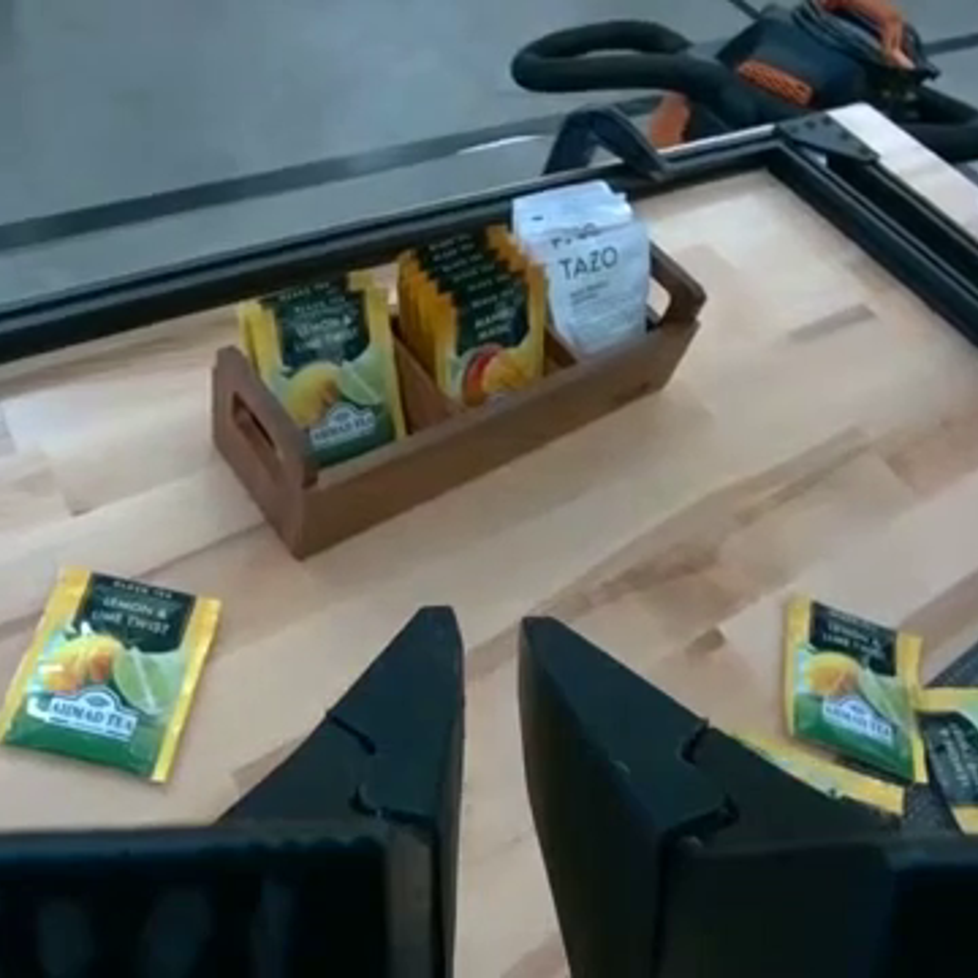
Query: Does the ray from the fingers go within 4 cm of the wooden tray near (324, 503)?
Result: No.
Query: The stray sachet near (96, 707), relative to the gripper: left side or right side?
Result: Left.
Query: What's the range from the camera to the stray sachet near (96, 707) (cm)? A rough figure will do.
Result: 33 cm.
